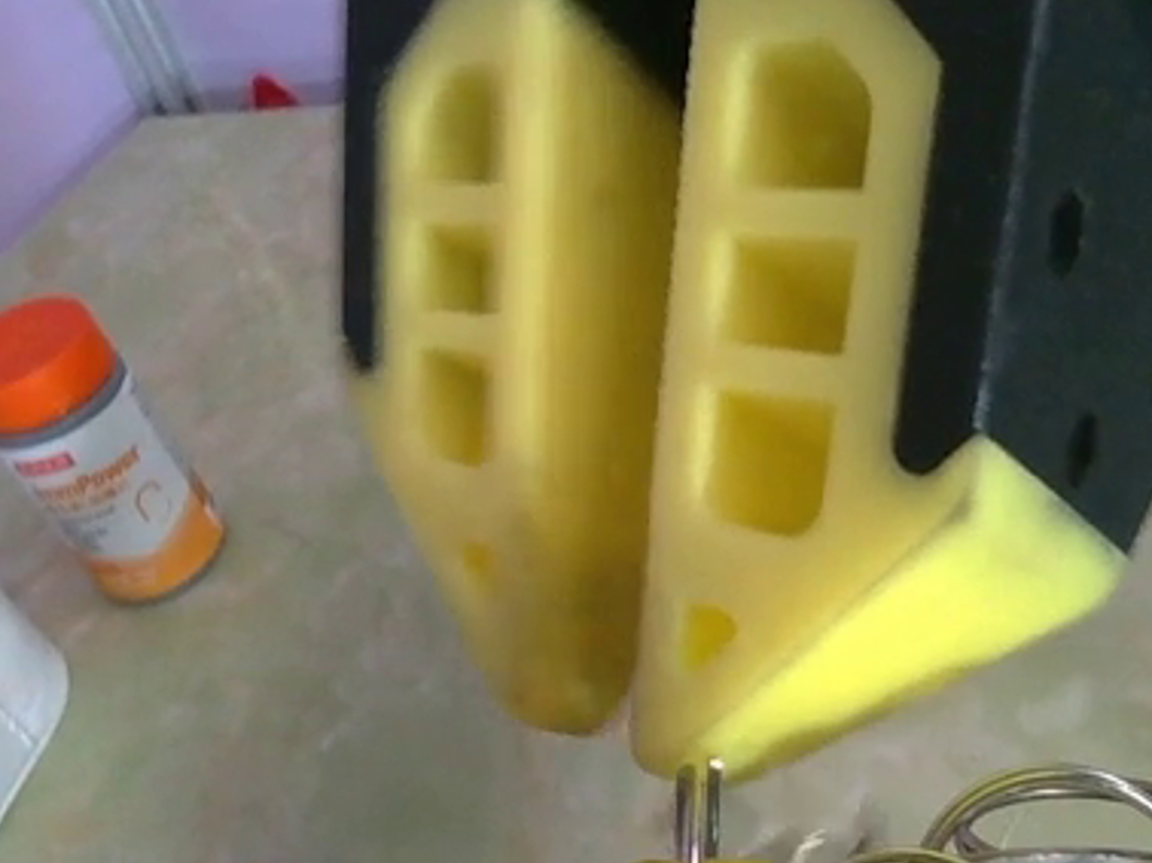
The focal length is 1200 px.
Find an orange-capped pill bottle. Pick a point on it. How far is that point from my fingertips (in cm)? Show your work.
Where the fingertips would meet: pixel (690, 849), depth: about 9.5 cm
Orange-capped pill bottle: pixel (38, 376), depth: about 38.5 cm
Forward = object depth - fingertip depth = 38.5 - 9.5 = 29.0 cm
Right of the fingertips: about -20.7 cm
Down from the fingertips: about -6.1 cm
Distance = sqrt(forward^2 + right^2 + down^2) = sqrt(29.0^2 + (-20.7)^2 + (-6.1)^2) = 36.1 cm
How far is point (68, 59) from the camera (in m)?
0.766
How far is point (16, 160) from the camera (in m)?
0.731
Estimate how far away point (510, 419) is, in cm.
10.0
